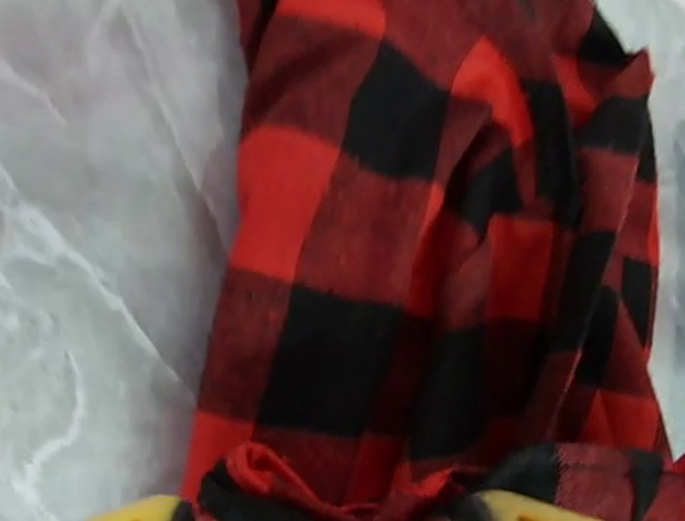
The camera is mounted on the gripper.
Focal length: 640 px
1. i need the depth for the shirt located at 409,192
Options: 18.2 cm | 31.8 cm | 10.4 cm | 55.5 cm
18.2 cm
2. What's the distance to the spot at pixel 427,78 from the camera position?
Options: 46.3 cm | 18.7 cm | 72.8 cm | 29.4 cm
18.7 cm
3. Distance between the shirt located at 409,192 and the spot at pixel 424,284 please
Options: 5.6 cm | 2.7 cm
2.7 cm
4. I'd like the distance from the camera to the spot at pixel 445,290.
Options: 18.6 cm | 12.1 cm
18.6 cm
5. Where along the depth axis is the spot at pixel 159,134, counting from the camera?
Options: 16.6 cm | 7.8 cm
16.6 cm
